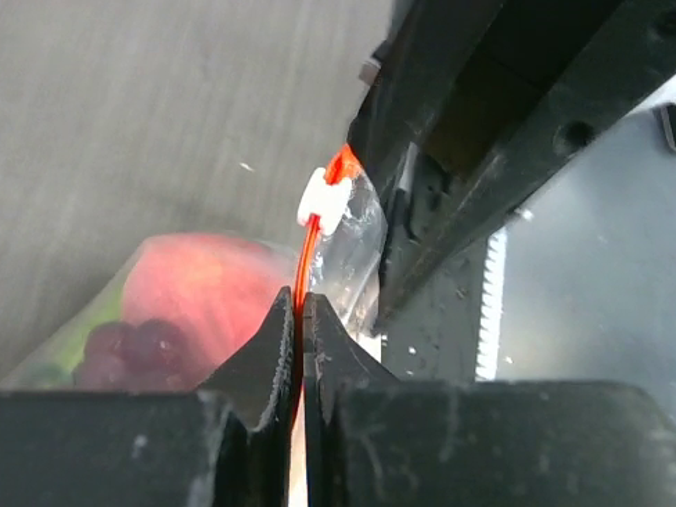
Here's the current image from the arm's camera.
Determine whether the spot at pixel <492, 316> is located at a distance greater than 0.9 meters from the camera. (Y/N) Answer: N
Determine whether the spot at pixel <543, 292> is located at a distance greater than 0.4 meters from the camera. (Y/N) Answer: Y
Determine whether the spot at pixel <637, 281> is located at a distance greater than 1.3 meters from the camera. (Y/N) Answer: N
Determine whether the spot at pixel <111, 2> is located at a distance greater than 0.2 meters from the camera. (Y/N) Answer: Y
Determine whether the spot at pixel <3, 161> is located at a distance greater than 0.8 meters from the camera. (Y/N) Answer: N
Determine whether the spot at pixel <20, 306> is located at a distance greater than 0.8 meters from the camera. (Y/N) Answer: N
